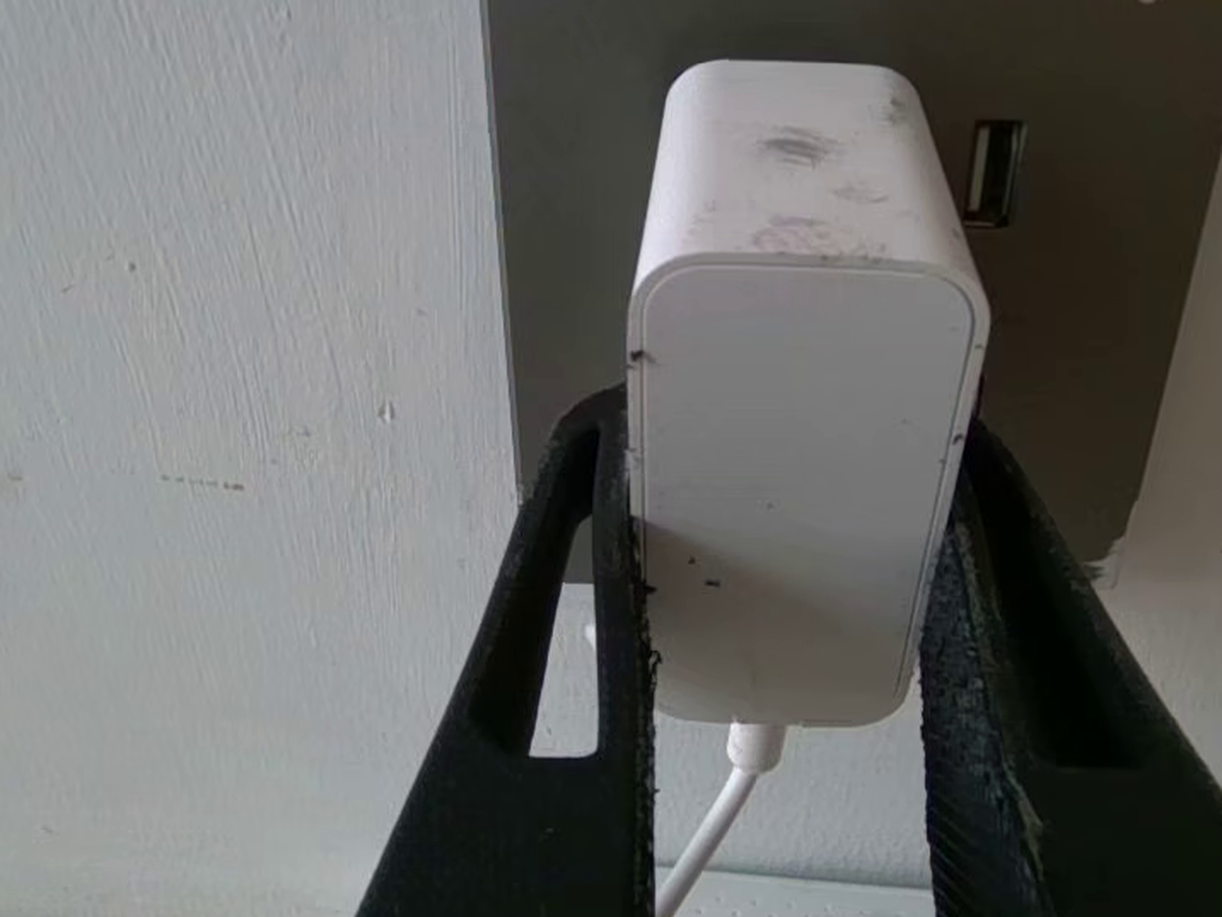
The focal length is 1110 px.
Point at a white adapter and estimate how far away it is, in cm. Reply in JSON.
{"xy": [806, 299], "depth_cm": 9.4}
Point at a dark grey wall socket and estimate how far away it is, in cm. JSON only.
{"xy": [1057, 26], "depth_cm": 12.6}
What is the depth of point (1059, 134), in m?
0.132
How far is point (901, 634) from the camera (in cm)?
11.3
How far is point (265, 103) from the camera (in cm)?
14.3
